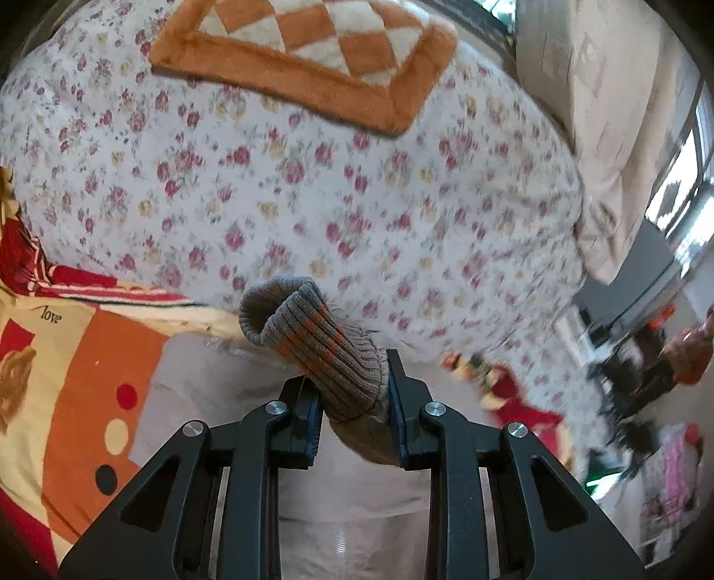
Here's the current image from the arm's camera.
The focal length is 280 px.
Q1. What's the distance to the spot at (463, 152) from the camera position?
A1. 0.371 meters.

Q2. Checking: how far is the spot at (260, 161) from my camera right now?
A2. 0.314 meters.

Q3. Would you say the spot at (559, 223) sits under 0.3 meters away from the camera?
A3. No.

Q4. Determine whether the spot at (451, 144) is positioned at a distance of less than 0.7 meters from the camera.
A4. Yes.

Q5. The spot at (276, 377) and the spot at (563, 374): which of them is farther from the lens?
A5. The spot at (563, 374).

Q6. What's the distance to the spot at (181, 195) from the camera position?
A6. 0.292 meters.

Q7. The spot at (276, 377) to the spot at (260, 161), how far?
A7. 0.268 meters.

